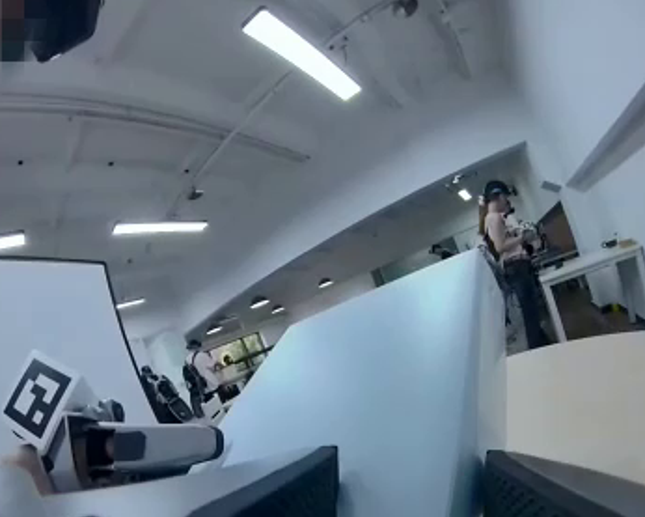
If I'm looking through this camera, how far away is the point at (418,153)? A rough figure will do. 11 ft or so.
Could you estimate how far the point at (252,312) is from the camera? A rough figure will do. The depth is 21 ft.
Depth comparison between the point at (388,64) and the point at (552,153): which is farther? The more distant is the point at (388,64).
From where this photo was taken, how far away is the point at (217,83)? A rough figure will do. 9 ft.
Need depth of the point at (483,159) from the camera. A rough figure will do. 9 ft, roughly.
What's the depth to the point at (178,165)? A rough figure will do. About 12 ft.
